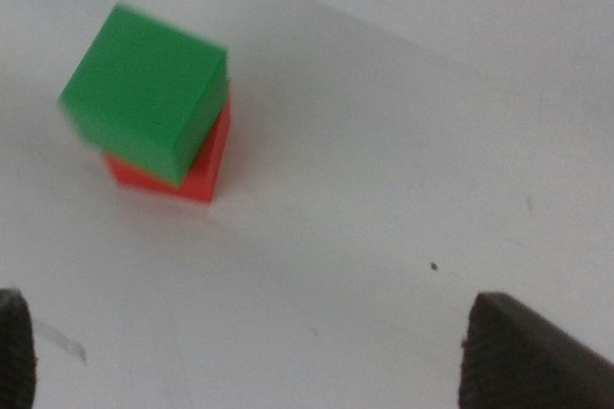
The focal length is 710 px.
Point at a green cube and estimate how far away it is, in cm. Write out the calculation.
Pixel: (144, 88)
Opposite edges: (82, 58), (213, 124)
Size in the image = √((213 - 82)² + (124 - 58)²) = 147 px
Physical size ≈ 6.6 cm
Distance = focal length × physical size / size in the image = 710 × 6.6 / 147 = 31.9 cm
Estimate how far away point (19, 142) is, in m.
0.385
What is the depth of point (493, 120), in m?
0.385
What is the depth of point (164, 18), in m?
0.407
